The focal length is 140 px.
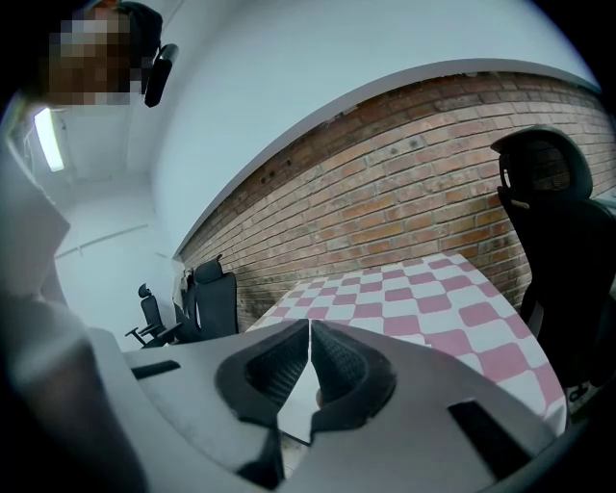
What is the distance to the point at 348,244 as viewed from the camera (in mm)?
653

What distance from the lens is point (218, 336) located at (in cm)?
81.4

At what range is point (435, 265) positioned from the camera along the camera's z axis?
429 millimetres

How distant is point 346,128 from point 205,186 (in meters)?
0.935

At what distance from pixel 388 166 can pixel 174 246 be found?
2.475 m

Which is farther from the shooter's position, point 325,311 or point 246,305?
point 246,305

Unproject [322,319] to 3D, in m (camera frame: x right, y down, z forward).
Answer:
(0.043, 0.231, 0.427)

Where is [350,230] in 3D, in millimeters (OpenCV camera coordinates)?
(185, -67, 631)

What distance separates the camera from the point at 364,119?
18.05 inches

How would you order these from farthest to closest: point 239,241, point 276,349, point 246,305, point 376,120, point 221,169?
point 246,305, point 239,241, point 221,169, point 376,120, point 276,349

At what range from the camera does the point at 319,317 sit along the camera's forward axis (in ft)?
1.462

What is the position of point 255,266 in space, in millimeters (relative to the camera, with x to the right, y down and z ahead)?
(-389, 149, 1013)

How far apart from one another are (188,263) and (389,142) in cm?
266.0

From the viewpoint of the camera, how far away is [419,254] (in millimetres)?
521

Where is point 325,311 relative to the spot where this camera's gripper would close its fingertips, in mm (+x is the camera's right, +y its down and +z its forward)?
(63, 169, 357)

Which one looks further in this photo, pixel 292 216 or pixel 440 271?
pixel 292 216

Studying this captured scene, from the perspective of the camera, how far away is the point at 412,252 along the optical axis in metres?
0.533

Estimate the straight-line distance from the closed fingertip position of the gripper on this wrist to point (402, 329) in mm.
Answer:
306

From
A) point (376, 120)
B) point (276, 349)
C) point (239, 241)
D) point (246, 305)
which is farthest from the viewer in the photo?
point (246, 305)

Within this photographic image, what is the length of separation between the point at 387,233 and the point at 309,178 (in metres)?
0.427

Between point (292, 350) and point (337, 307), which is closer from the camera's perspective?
point (292, 350)

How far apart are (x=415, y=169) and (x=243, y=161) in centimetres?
76.6

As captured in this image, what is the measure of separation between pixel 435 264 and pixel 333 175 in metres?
0.540

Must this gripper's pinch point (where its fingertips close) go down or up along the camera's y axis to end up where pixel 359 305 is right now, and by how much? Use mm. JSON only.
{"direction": "down", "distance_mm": 135}

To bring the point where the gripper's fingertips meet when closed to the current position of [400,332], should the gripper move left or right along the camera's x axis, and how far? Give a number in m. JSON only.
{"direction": "right", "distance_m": 0.212}

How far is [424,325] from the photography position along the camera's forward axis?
247 millimetres

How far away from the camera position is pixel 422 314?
0.280 metres
